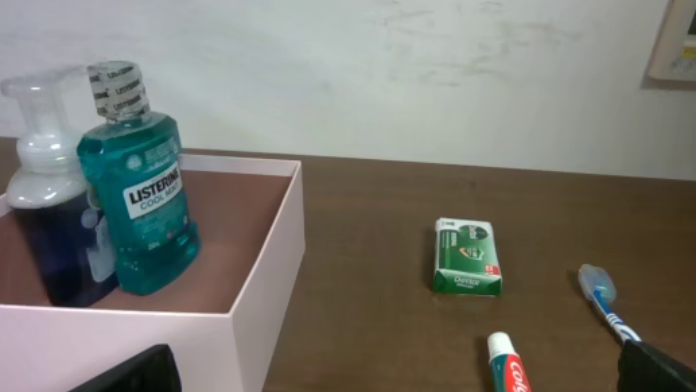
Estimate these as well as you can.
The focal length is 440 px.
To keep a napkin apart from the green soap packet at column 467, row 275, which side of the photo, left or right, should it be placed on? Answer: Left.
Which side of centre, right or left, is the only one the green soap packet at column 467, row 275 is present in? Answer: Right.
